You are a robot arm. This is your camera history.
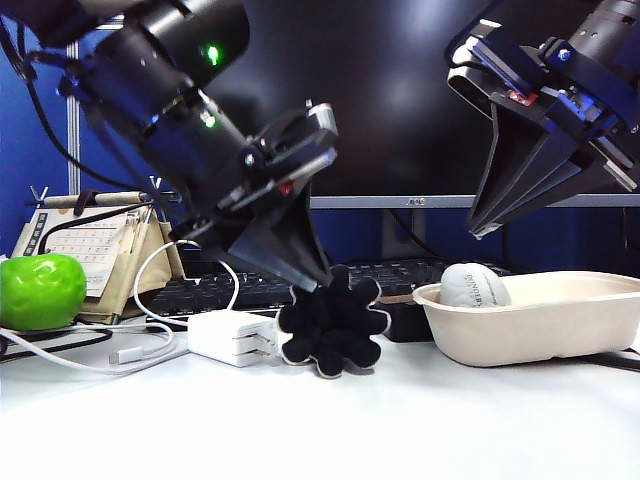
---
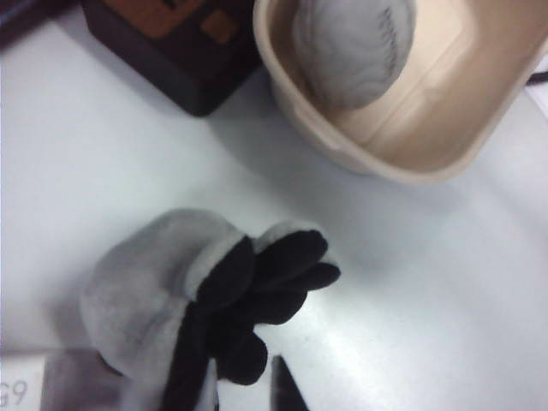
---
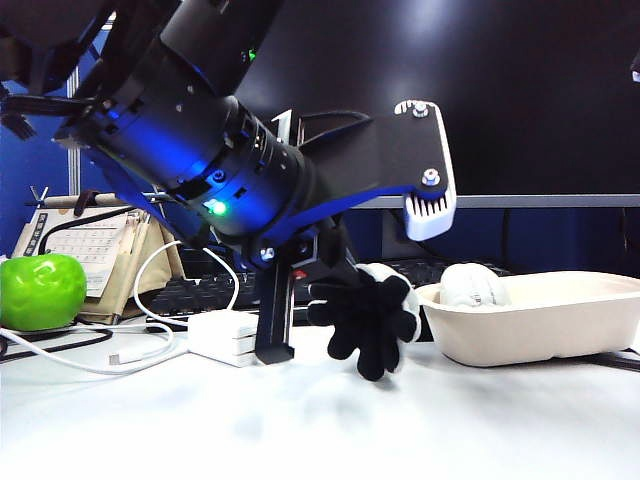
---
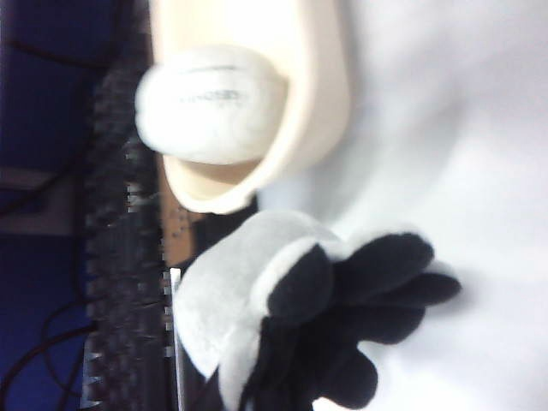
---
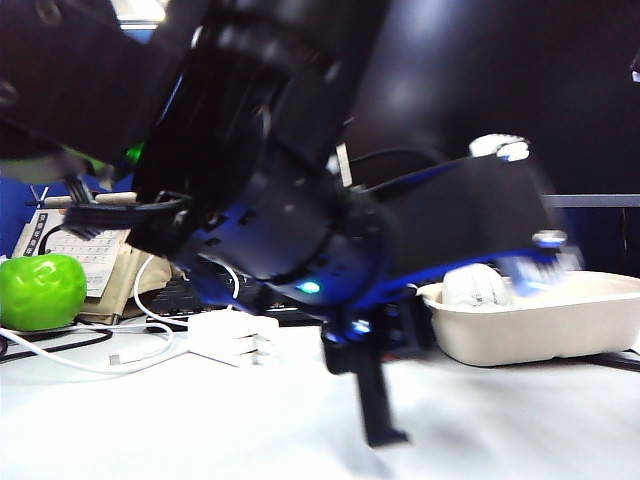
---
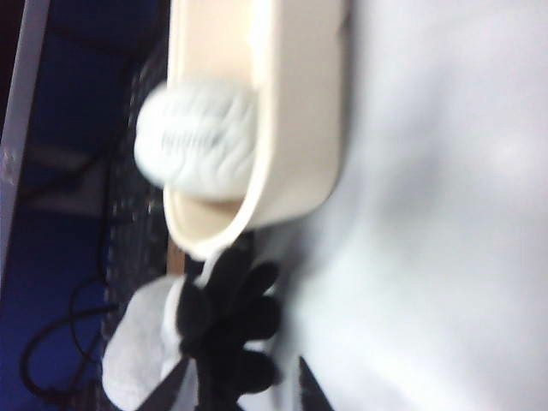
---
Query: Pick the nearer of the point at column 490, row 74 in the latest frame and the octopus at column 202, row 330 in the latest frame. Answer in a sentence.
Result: Between the point at column 490, row 74 in the latest frame and the octopus at column 202, row 330 in the latest frame, the one that comes first in depth is the point at column 490, row 74 in the latest frame.
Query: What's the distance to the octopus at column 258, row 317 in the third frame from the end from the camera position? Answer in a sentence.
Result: Seen from the camera, the octopus at column 258, row 317 in the third frame from the end lies at a depth of 3.7 inches.
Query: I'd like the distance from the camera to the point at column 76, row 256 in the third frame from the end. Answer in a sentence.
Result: Along the camera's viewing axis, the point at column 76, row 256 in the third frame from the end is 15.2 inches out.
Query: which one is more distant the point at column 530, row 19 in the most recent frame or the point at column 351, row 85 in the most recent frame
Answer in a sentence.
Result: Out of the point at column 530, row 19 in the most recent frame and the point at column 351, row 85 in the most recent frame, the one further from the camera is the point at column 351, row 85 in the most recent frame.
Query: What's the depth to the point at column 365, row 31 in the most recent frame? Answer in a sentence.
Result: The point at column 365, row 31 in the most recent frame is at a depth of 6.5 inches.
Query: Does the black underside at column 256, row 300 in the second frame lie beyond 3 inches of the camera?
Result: yes
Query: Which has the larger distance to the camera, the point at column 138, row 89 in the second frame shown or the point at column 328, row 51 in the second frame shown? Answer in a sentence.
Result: Depth comparison of the point at column 138, row 89 in the second frame shown and the point at column 328, row 51 in the second frame shown: the farther is the point at column 138, row 89 in the second frame shown.
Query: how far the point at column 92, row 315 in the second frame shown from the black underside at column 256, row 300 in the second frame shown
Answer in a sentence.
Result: Between the point at column 92, row 315 in the second frame shown and the black underside at column 256, row 300 in the second frame shown, the distance is 2.0 inches.
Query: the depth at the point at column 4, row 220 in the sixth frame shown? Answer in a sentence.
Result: The range from the camera to the point at column 4, row 220 in the sixth frame shown is 12.2 inches.
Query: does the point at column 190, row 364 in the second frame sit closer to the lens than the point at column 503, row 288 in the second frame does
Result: yes
